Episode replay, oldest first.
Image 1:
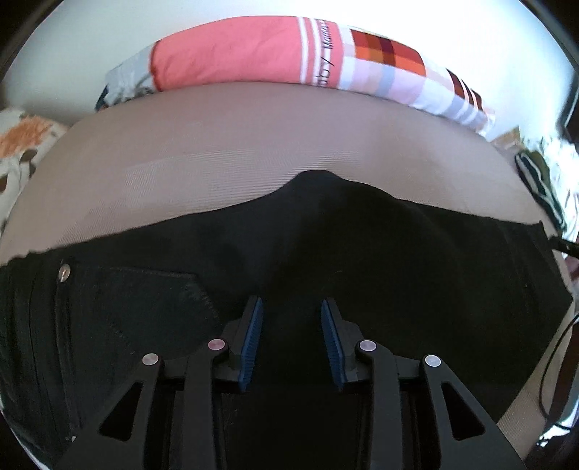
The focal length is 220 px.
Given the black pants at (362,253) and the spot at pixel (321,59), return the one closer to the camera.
black pants at (362,253)
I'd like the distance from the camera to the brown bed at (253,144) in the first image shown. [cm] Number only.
22
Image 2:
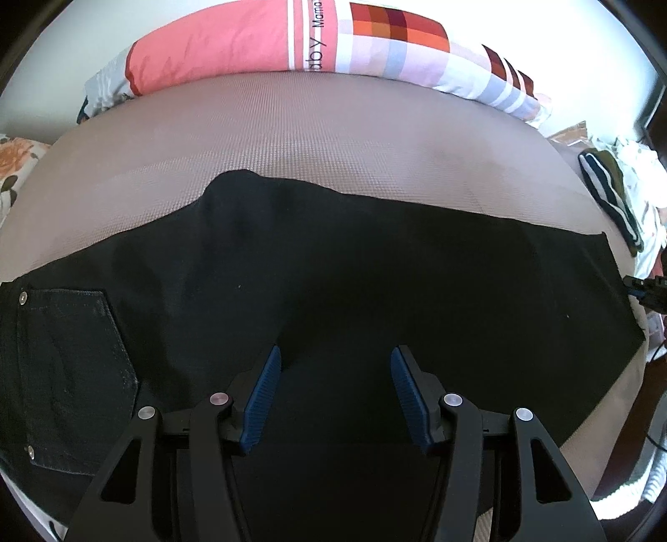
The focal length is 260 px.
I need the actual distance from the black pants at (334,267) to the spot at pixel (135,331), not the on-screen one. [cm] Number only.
12
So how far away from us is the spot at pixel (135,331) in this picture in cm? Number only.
11
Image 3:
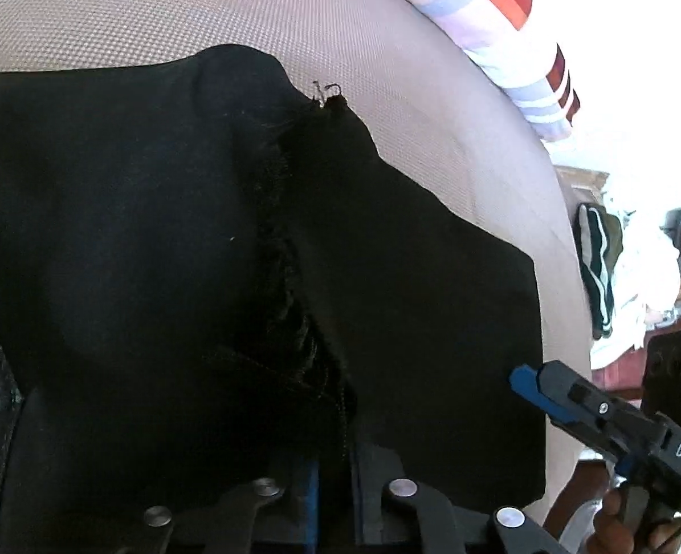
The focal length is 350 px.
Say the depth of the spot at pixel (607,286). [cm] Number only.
76
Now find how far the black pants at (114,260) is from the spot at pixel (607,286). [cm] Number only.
104
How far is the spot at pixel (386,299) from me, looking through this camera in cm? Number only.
16
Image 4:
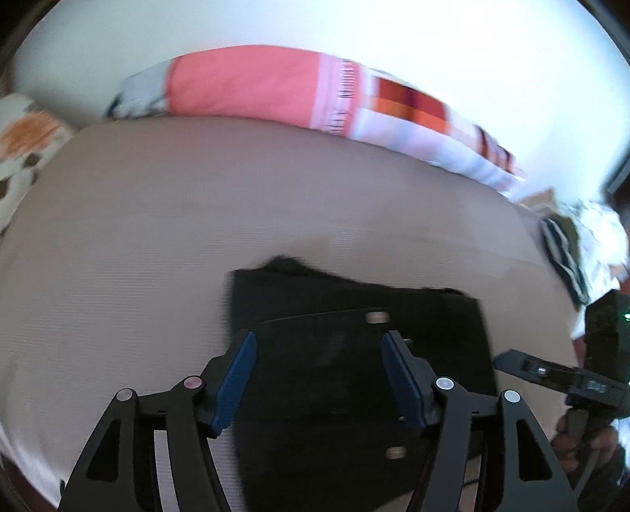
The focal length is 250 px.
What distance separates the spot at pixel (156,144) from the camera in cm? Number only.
32
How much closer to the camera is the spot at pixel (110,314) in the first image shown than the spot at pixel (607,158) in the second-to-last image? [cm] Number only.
65
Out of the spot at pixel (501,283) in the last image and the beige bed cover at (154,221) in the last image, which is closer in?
beige bed cover at (154,221) in the last image
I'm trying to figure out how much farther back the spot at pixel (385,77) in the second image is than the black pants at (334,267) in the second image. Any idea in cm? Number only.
19
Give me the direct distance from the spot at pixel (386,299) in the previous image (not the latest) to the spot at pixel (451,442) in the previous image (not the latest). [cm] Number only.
8
